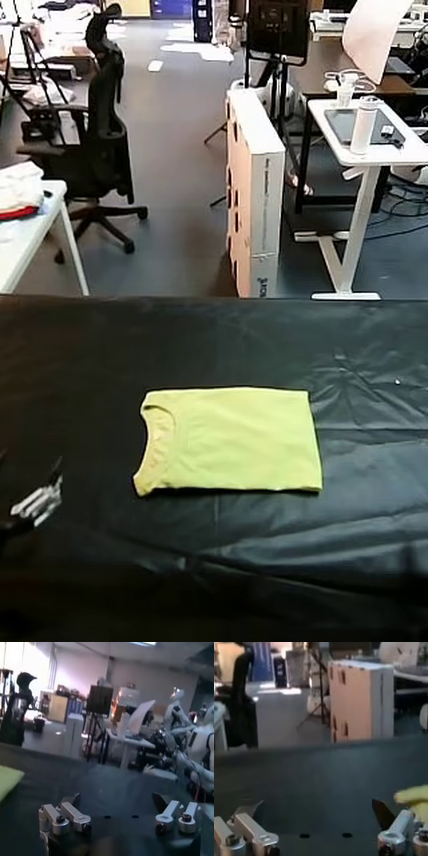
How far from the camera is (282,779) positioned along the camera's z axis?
1.703ft

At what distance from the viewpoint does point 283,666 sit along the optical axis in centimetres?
666.2

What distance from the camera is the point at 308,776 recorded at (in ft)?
1.726

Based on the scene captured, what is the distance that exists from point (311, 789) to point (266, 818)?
0.097 m

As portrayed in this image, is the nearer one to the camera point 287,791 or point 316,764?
point 287,791

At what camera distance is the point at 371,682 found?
1.268 meters

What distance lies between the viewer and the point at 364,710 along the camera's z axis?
139.4 centimetres

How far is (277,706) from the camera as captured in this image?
4.647 metres

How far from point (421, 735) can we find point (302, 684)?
19.420ft

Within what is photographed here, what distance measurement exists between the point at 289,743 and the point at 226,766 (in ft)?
8.070

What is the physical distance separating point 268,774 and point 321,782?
107 millimetres

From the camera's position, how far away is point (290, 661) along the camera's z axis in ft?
20.577

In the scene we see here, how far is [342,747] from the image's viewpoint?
25.66 inches

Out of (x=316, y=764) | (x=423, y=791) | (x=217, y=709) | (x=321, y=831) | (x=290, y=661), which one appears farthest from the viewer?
(x=290, y=661)

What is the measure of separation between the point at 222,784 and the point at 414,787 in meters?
0.326

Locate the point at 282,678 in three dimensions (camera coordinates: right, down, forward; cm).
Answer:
(-89.1, -162.3, 667.0)

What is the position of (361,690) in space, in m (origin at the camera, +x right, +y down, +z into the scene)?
(0.192, -0.278, 1.384)

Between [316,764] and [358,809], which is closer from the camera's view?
[358,809]

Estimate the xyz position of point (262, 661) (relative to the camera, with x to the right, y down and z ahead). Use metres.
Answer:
(-1.529, -2.257, 7.432)

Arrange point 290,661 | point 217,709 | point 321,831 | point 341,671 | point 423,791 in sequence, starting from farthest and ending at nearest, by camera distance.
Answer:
point 290,661 > point 341,671 > point 217,709 > point 423,791 > point 321,831

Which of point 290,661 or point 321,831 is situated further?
point 290,661

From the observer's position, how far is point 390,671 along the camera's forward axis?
1277 millimetres

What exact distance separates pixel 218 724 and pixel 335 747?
0.616 m
